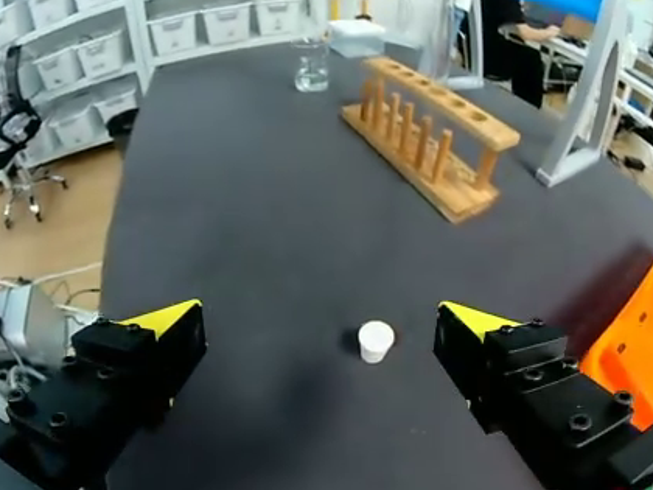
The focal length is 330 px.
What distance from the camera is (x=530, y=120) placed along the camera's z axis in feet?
1.47

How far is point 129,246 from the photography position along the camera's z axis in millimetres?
277

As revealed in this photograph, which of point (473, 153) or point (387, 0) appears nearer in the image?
point (473, 153)

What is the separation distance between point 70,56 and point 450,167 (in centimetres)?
206.3

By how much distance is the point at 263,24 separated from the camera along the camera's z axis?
5.263 feet

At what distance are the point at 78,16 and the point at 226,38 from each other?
945 mm

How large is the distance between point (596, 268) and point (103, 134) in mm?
2343

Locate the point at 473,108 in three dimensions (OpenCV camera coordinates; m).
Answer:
(0.149, -0.131, 0.284)

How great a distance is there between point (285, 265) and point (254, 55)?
25.06 inches

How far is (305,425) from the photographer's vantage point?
18.3 centimetres

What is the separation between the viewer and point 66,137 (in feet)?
5.02

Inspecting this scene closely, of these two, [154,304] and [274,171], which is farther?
[274,171]

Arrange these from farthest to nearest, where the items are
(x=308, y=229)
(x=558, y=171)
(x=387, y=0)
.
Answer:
(x=387, y=0)
(x=558, y=171)
(x=308, y=229)

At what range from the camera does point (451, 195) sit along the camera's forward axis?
0.30 metres

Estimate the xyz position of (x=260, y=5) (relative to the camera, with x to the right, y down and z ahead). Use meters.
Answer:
(-0.384, -1.351, 1.484)

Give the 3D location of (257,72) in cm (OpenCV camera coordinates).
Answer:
(-14.1, -34.4, 58.6)

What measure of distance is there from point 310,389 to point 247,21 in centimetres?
193.7

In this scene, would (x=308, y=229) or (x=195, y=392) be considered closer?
(x=195, y=392)

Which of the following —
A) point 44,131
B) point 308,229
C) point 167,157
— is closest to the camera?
point 308,229

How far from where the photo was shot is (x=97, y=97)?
161.1cm

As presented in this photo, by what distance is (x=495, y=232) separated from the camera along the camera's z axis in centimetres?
28.6

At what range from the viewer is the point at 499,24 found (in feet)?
4.23

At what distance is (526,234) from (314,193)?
0.22m
